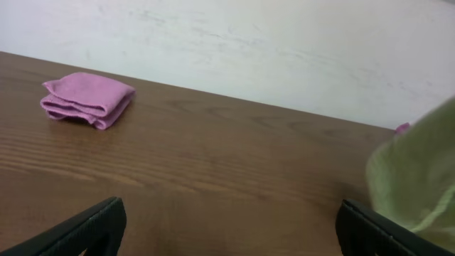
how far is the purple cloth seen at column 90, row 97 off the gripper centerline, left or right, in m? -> 0.224 m left.
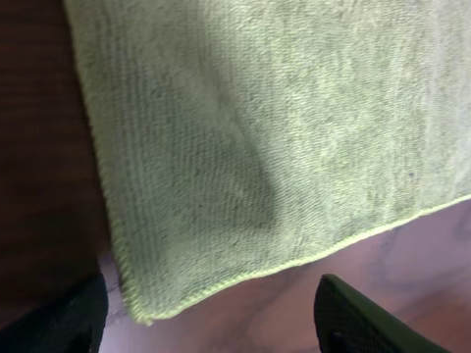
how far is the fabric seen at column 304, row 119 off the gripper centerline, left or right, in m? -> 0.040 m right.
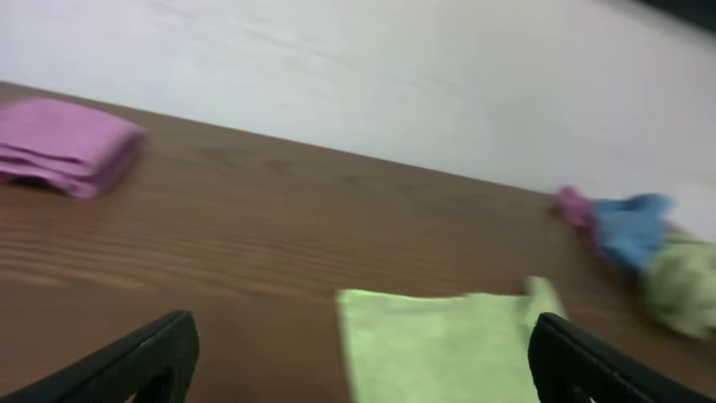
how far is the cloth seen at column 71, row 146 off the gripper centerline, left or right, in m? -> 0.270 m left.
